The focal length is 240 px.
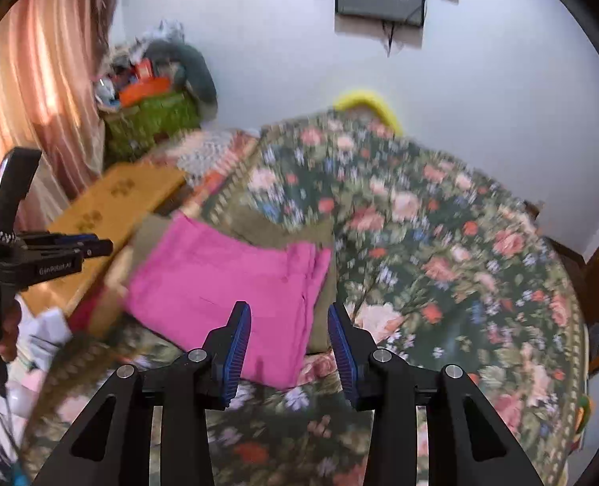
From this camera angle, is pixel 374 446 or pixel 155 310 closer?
pixel 374 446

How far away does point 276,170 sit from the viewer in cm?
45.5

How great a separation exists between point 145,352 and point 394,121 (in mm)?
1323

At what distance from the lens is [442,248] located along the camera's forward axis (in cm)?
32.8

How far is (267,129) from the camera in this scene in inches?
22.45

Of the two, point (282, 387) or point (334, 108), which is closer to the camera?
point (282, 387)

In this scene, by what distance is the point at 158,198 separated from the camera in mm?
485

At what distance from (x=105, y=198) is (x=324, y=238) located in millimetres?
569

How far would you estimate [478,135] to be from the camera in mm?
936

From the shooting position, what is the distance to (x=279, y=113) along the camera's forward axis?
123.9 cm

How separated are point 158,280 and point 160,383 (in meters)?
0.246

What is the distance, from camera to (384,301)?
0.725 feet

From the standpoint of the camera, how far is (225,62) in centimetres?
107.3

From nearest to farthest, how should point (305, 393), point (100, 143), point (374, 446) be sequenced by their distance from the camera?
point (374, 446)
point (305, 393)
point (100, 143)

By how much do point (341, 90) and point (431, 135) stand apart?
1.697 feet

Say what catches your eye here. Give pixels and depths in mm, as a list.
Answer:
- floral bedspread (453,265): 289 mm
- pink pants (223,289): 263 mm

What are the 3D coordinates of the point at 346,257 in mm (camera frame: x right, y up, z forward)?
(64, -19, 330)

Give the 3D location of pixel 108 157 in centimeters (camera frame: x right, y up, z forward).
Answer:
(-118.5, 55.2, 112.1)
